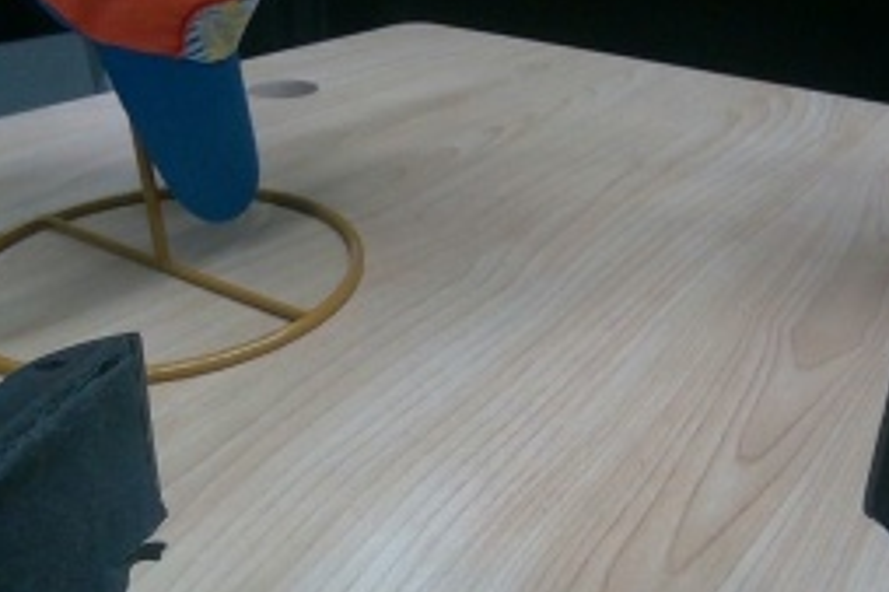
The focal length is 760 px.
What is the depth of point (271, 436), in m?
0.223
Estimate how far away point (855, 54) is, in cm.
77.3
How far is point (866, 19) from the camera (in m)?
0.754
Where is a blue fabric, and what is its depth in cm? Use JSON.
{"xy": [187, 106], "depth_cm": 27.1}
